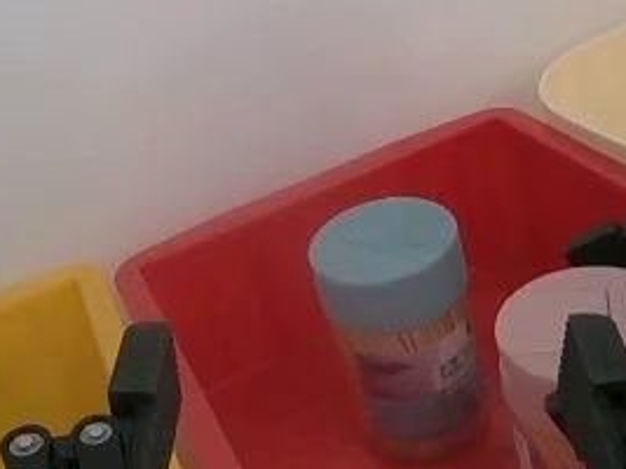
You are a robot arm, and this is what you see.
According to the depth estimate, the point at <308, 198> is 37.7 cm from the camera.
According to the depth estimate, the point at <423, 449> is 32.6 cm from the camera.
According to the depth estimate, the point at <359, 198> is 38.3 cm from the camera.
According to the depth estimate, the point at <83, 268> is 36.6 cm from the camera.
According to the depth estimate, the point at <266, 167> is 41.3 cm from the camera.
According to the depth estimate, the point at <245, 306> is 37.7 cm from the camera.
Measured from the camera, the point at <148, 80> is 37.7 cm away.
